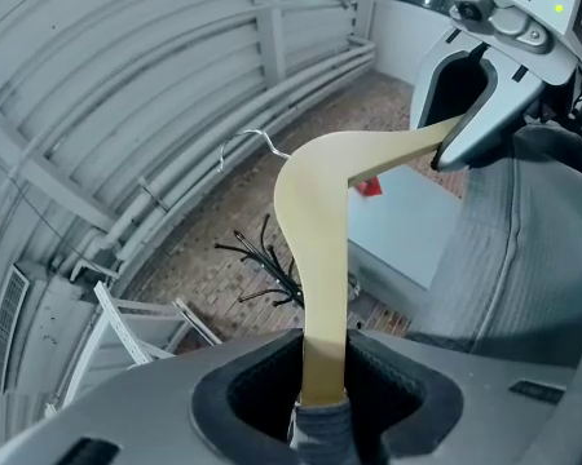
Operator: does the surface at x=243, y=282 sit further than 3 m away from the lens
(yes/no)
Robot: No
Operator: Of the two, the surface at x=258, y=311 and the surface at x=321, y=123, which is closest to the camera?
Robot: The surface at x=258, y=311
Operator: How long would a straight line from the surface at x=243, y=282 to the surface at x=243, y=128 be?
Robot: About 1.22 m
